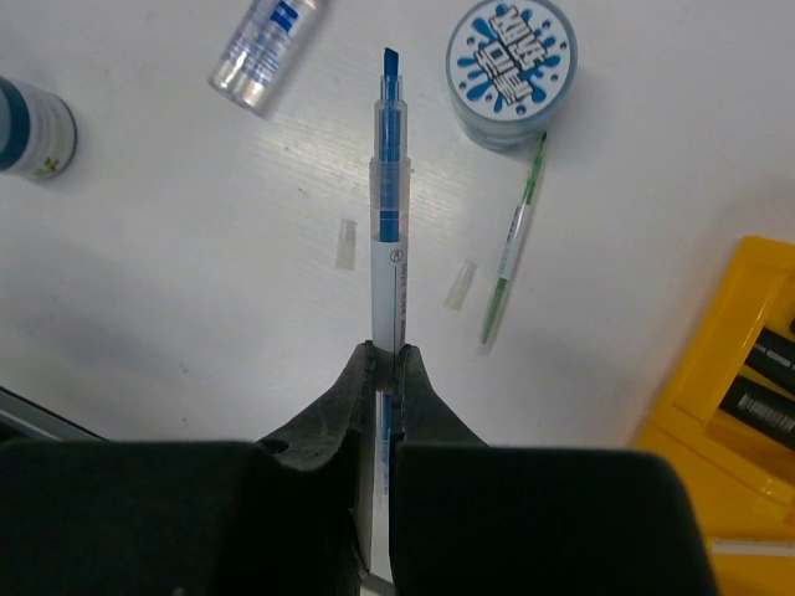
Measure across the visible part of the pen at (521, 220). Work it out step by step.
Physical span: about 14.3 cm
Opposite edges: (484, 350), (546, 134)
Span in the image = sqrt((546 - 484)^2 + (350 - 134)^2) = 225 px
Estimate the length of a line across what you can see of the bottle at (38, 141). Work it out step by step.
Physical span: about 6.2 cm
Opposite edges: (38, 88), (38, 179)
Span in the image = 179 - 88 = 91 px
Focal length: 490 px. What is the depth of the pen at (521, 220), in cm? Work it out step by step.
Distance from the camera = focal length * physical span / span in the image = 490 * 14.3 / 225 = 31.1 cm
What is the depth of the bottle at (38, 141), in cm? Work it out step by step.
Distance from the camera = focal length * physical span / span in the image = 490 * 6.2 / 91 = 33.4 cm
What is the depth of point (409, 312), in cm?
33.0
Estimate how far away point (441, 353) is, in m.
0.329
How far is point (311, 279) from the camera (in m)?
0.338
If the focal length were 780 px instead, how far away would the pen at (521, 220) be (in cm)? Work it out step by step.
Distance from the camera = focal length * physical span / span in the image = 780 * 14.3 / 225 = 49.6 cm
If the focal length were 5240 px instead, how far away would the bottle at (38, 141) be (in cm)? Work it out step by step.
Distance from the camera = focal length * physical span / span in the image = 5240 * 6.2 / 91 = 357.0 cm
